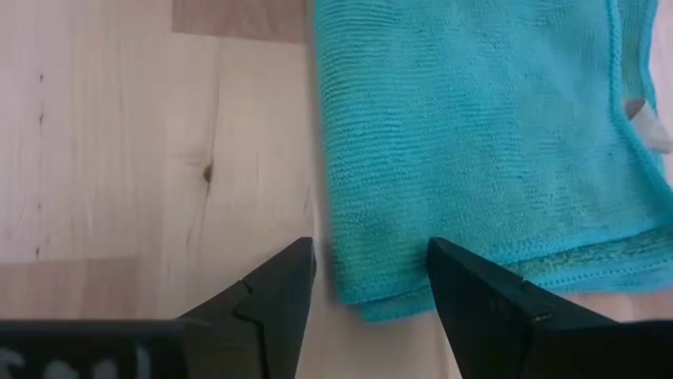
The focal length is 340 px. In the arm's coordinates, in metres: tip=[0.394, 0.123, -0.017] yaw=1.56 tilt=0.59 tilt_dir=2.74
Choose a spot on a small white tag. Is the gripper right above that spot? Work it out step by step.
Small white tag: at (638, 110)
Spot straight below the gripper: (369, 249)
Error right in the image: about 0.129 m
Error up in the image: about 0.062 m
Image right, in the arm's axes = (cos(yaw), sin(yaw)) = (cos(1.56), sin(1.56)) = (0.011, 1.000)
Image up, in the arm's axes = (-sin(yaw), cos(yaw)) = (-1.000, 0.011)
Move = error right * image right + error up * image up = 0.129 * (0.011, 1.000) + 0.062 * (-1.000, 0.011) = (-0.061, 0.130) m
Goal = tip + move = (0.394, 0.123) + (-0.061, 0.130) = (0.333, 0.253) m
Distance to move = sqrt((-0.061)^2 + 0.130^2) = 0.144 m
Lined up (within 0.02 m)? 0.144 >= 0.02, so no
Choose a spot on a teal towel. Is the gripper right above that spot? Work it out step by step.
Teal towel: at (489, 156)
Spot straight below the gripper: (369, 249)
Error right in the image: about 0.049 m
Error up in the image: about 0.035 m
Image right, in the arm's axes = (cos(yaw), sin(yaw)) = (cos(1.56), sin(1.56)) = (0.011, 1.000)
Image up, in the arm's axes = (-sin(yaw), cos(yaw)) = (-1.000, 0.011)
Move = error right * image right + error up * image up = 0.049 * (0.011, 1.000) + 0.035 * (-1.000, 0.011) = (-0.034, 0.049) m
Goal = tip + move = (0.394, 0.123) + (-0.034, 0.049) = (0.360, 0.172) m
Distance to move = sqrt((-0.034)^2 + 0.049^2) = 0.060 m
Lined up (within 0.02 m)? 0.060 >= 0.02, so no
